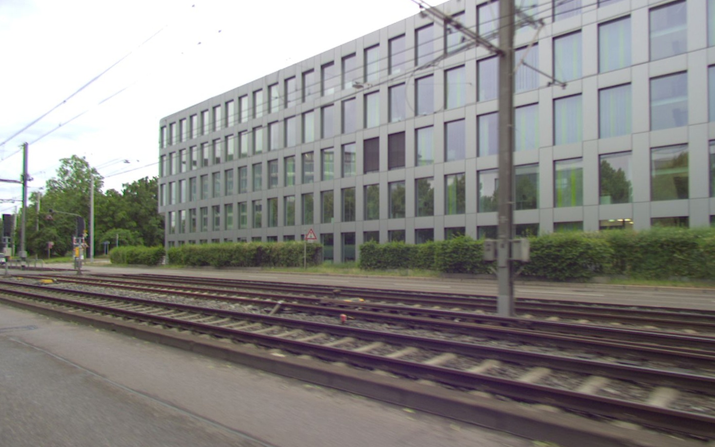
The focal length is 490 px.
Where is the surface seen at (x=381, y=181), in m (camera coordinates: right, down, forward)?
(1.81, -3.06, 36.95)

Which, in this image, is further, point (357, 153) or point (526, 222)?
point (357, 153)

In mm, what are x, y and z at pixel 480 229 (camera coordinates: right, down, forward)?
(7946, 387, 31378)

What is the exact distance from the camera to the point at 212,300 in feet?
49.1

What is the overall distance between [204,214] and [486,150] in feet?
117

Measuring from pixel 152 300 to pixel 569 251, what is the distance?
51.8ft

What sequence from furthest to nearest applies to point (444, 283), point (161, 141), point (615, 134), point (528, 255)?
point (161, 141) → point (615, 134) → point (444, 283) → point (528, 255)

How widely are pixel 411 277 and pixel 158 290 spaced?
12.2 metres

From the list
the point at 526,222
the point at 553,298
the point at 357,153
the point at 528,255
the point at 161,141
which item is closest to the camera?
the point at 528,255

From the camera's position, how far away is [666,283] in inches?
703

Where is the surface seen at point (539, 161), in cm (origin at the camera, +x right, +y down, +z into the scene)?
(1070, -353, 2854)

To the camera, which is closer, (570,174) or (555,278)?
(555,278)

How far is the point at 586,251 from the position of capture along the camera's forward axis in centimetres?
1918

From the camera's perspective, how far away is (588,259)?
20761 mm

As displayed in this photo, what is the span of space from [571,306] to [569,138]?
57.4 feet

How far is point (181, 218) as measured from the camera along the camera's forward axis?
194 ft

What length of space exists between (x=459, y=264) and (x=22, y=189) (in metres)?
38.9

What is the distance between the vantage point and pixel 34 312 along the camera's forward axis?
12.7 m

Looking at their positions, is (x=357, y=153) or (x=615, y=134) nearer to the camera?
(x=615, y=134)

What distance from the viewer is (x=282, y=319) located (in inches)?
425

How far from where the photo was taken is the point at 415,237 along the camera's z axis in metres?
34.7

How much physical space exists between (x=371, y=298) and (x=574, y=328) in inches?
288

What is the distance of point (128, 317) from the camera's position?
11.1 metres
